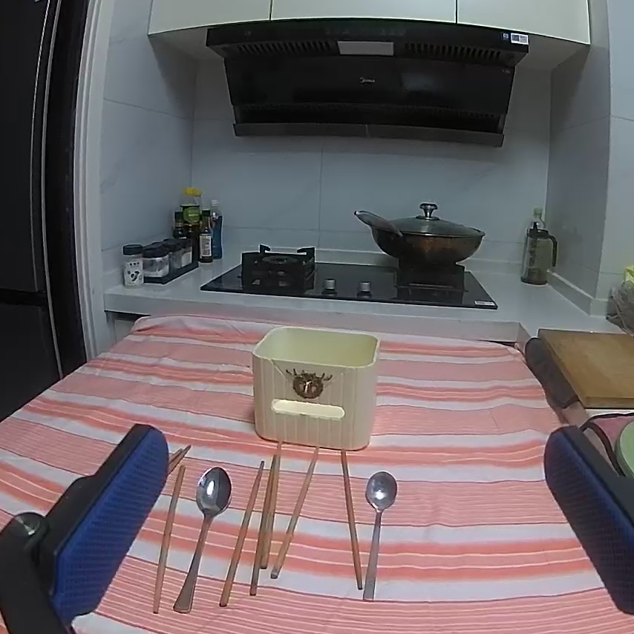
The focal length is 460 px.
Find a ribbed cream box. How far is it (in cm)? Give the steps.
Location: (315, 379)
Endpoints: (253, 383), (375, 392)
Size in pixels = √((375 − 253)² + (392 − 383)²) = 122 px
Actual size ≈ 15.9 cm
Depth = focal length × actual size ÷ size in pixels = 460 × 15.9 ÷ 122 = 60.0 cm
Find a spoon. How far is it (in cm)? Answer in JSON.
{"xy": [215, 483], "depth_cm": 46.3}
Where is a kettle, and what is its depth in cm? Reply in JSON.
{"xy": [537, 265], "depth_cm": 138.8}
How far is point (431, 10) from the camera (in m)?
1.020
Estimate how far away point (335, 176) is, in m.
1.516
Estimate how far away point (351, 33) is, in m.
1.066
